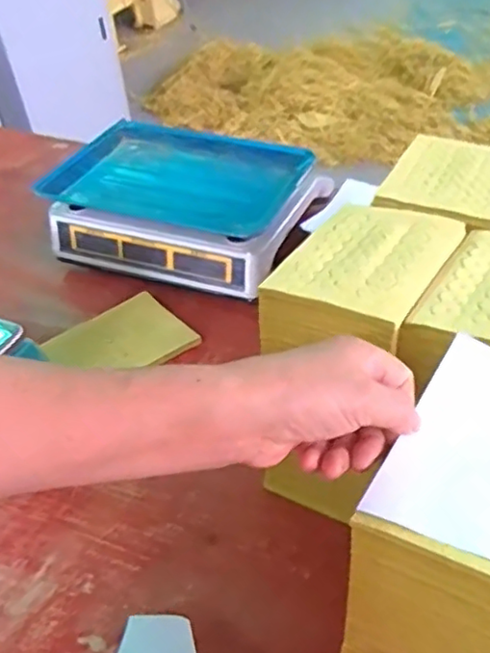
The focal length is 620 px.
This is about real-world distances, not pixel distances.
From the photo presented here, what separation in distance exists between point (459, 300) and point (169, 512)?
0.330m

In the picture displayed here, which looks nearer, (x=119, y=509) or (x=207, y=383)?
(x=207, y=383)

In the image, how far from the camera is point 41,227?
3.175ft

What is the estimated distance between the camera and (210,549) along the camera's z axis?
0.553m

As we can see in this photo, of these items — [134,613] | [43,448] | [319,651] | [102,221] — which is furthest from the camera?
[102,221]

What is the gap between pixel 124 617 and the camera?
51.1 cm

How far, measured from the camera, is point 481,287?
474 millimetres

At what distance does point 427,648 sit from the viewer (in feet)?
1.105

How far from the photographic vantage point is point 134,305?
843mm

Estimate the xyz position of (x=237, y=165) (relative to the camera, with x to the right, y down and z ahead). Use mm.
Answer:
(-7, -214, 895)

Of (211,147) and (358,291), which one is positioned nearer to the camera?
(358,291)

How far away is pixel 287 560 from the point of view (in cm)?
53.6

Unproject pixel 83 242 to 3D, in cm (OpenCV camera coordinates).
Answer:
(-21.3, -10.6, 87.9)

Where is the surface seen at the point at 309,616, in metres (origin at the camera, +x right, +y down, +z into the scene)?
(0.054, 0.246, 0.490)

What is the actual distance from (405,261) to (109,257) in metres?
0.494

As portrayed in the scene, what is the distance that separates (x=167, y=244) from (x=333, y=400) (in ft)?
1.805

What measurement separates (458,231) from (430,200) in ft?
0.187

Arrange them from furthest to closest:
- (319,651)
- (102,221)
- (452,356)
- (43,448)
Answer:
1. (102,221)
2. (319,651)
3. (452,356)
4. (43,448)

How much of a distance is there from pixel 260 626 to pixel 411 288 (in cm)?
30.4

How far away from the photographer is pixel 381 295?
46.6 cm

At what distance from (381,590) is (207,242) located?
1.820ft

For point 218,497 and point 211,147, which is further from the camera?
point 211,147

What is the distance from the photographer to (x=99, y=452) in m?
0.306
